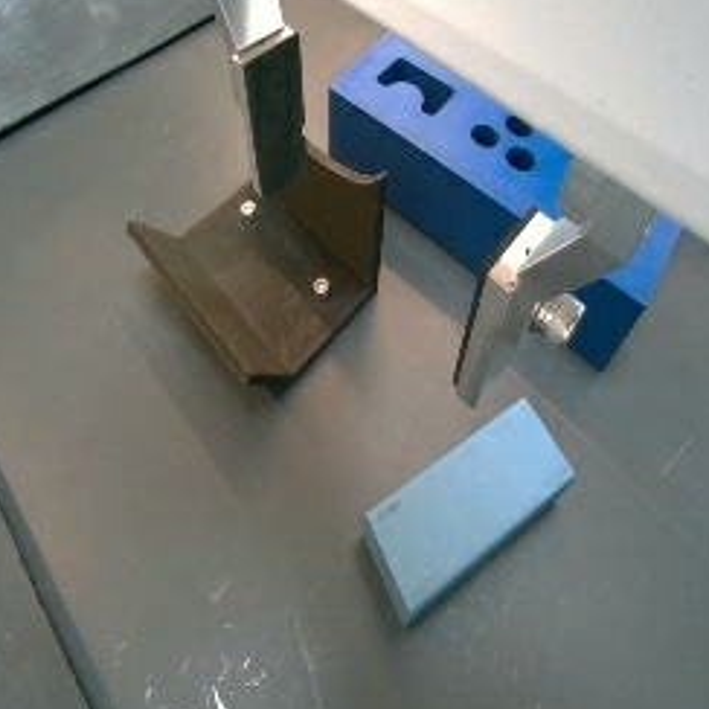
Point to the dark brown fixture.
x=274, y=268
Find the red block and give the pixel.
No red block in this image
